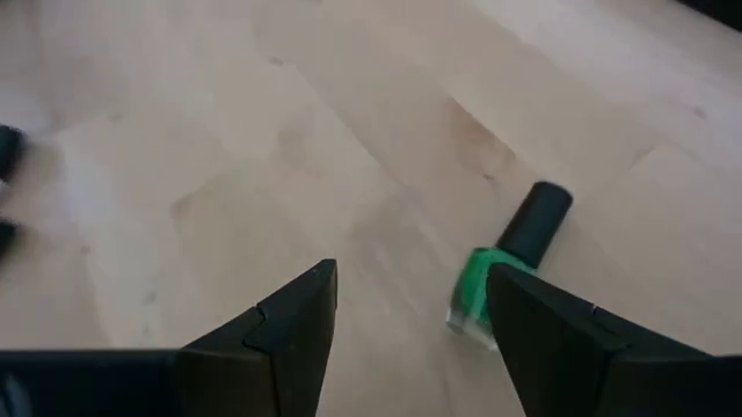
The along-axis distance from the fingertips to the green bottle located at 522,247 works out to 0.02 m.
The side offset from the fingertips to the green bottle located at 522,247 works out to 0.04 m right.
